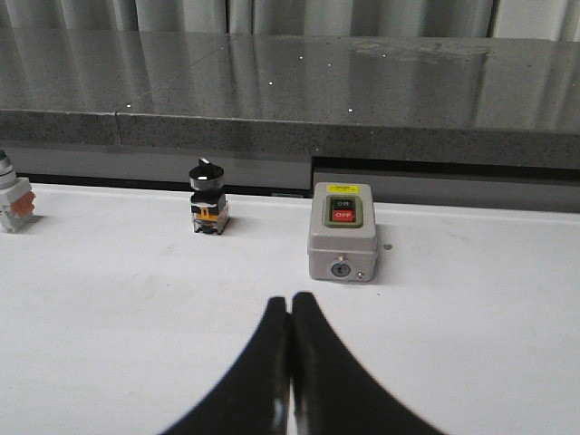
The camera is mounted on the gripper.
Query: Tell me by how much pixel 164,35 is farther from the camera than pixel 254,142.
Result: 19.4 in
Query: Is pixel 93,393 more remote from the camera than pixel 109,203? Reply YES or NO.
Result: NO
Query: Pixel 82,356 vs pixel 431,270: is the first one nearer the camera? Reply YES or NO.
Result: YES
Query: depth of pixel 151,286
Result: 15.0 in
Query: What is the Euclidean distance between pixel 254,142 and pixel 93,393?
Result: 11.3 in
